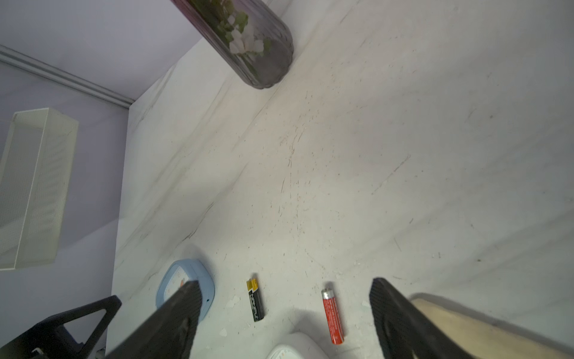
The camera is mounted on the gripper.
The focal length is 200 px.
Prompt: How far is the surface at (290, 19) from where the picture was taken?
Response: Roughly 0.338 m.

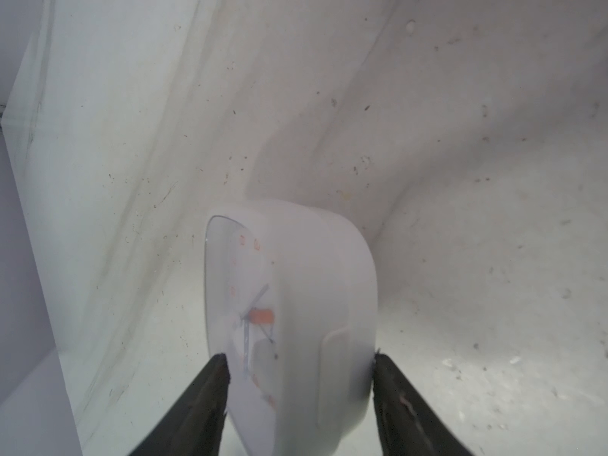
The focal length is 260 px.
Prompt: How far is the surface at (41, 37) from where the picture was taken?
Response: Roughly 0.299 m.

